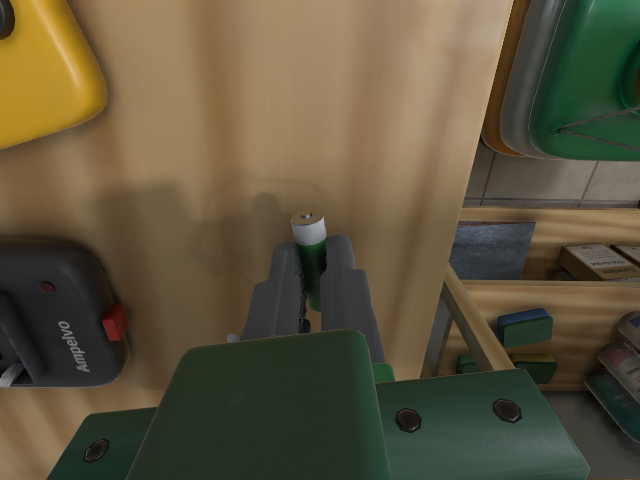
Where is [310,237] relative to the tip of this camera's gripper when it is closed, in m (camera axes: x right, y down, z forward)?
(-0.002, -0.012, -0.016)

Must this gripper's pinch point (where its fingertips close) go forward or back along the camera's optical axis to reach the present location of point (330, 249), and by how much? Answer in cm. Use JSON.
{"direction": "back", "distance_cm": 1.8}

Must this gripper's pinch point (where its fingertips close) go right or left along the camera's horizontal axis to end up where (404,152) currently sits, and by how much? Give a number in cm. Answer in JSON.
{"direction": "right", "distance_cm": 4.6}

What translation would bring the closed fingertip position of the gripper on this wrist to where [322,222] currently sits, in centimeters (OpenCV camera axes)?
(0.3, -1.9, -1.4)

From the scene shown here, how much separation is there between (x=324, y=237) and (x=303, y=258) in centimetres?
1.3

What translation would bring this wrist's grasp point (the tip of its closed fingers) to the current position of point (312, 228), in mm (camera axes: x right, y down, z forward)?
(-1, -16, -17)

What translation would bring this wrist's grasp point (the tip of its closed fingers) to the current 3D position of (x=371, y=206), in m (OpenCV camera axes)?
(0.031, -0.030, 0.033)

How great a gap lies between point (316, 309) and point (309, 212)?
4.9cm

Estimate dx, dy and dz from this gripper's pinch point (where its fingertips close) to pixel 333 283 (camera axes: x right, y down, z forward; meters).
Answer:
(0.007, 0.004, -0.039)

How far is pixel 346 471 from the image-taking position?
36mm

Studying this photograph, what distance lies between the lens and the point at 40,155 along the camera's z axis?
0.17m

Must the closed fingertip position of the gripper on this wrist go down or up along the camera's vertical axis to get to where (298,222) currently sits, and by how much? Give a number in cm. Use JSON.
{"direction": "up", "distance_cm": 1.9}

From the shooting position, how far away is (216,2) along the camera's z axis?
144 mm

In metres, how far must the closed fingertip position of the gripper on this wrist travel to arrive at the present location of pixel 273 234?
0.05

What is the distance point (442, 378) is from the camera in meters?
0.07

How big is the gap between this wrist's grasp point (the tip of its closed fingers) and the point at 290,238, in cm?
4.7

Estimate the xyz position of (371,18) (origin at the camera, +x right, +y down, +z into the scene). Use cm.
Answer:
(2.3, -9.7, 14.8)

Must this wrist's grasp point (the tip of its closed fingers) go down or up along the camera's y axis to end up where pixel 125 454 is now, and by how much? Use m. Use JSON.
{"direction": "down", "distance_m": 0.030}

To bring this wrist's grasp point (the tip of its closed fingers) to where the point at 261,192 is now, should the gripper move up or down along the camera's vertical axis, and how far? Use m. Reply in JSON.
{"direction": "up", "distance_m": 0.038}
